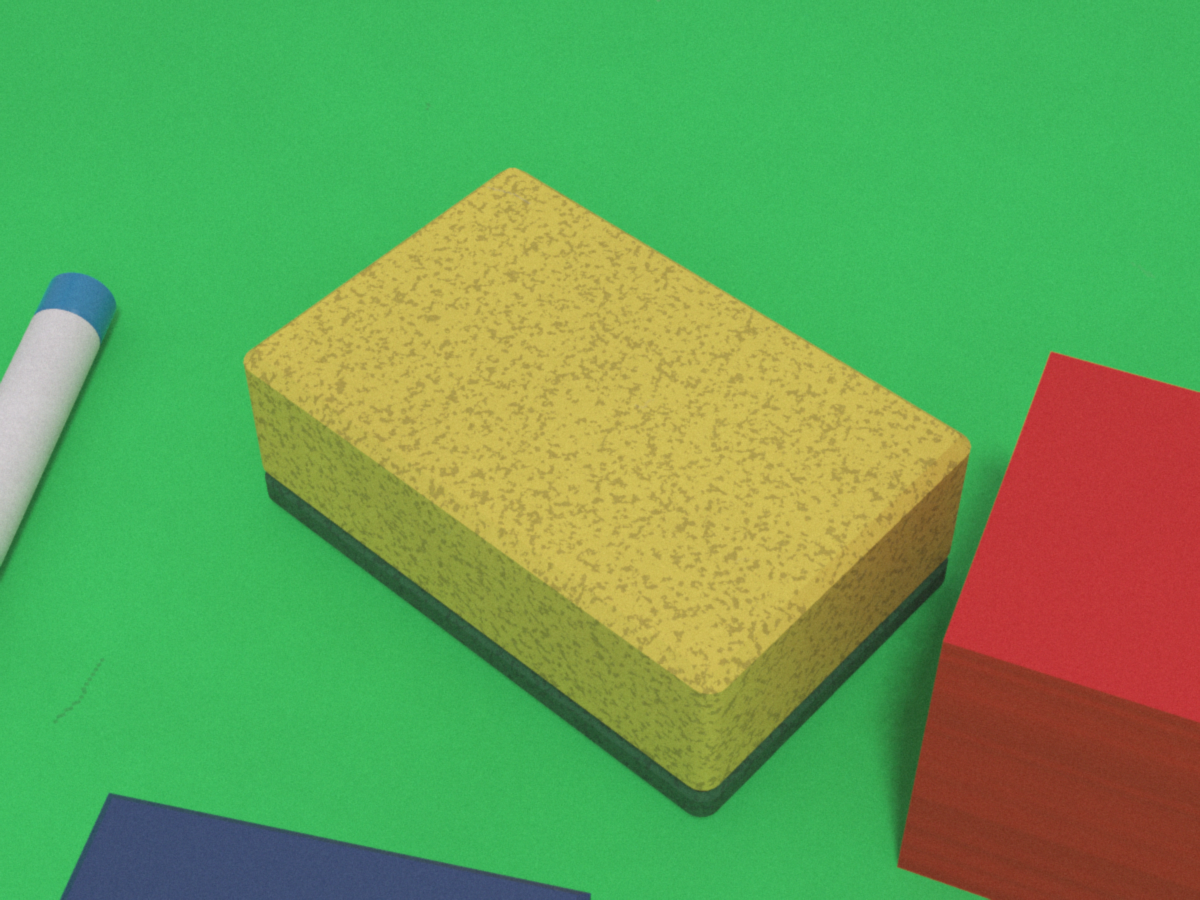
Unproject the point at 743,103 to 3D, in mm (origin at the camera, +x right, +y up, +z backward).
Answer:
(28, 68, -404)

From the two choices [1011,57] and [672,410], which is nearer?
[672,410]

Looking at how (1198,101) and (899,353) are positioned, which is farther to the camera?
(1198,101)

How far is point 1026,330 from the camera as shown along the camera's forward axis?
363 mm

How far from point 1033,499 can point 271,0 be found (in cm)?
22.5

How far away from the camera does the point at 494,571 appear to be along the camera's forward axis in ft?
0.966

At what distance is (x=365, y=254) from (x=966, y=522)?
0.120m

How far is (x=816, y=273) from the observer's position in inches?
14.66

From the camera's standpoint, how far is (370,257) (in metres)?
0.375

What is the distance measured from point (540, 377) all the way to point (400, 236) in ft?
0.264

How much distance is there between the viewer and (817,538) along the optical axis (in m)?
0.288

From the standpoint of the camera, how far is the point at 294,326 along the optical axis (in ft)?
1.037

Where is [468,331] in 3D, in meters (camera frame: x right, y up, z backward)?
(-0.020, 0.018, -0.315)

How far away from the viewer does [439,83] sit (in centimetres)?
40.9

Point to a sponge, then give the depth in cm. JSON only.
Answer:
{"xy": [609, 480], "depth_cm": 29.5}

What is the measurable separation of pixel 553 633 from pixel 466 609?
0.067 ft

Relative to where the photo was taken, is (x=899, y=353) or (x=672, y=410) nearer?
(x=672, y=410)

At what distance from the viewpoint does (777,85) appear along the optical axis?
408 mm
